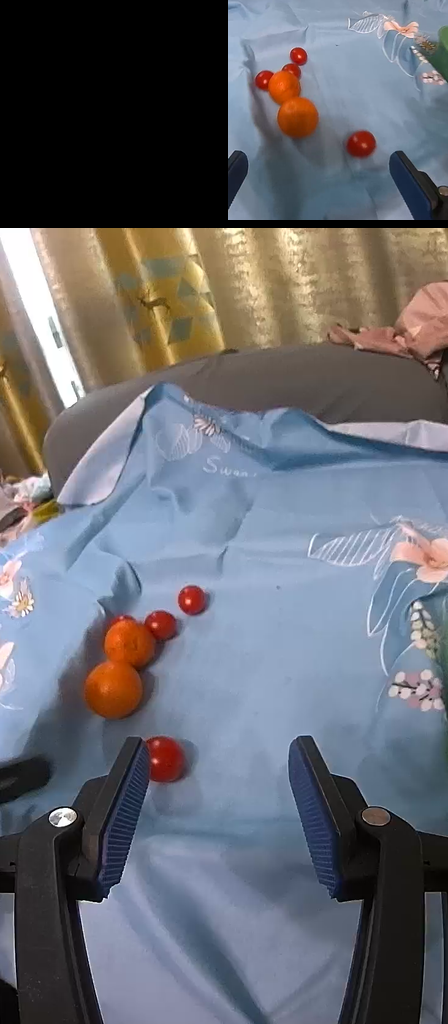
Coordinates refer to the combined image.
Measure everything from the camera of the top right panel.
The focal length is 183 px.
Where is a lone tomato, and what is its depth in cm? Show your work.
Location: (361, 143)
Opposite edges: (346, 144), (376, 144)
Size in the image = 376 - 346 = 30 px
Actual size ≈ 3.2 cm
Distance from the camera = focal length * actual size / size in the image = 183 * 3.2 / 30 = 19.5 cm
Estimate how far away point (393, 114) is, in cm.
23.6
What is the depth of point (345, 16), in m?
0.378
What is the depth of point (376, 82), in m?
0.271
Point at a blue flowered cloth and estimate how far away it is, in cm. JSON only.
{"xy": [350, 6], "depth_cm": 42.5}
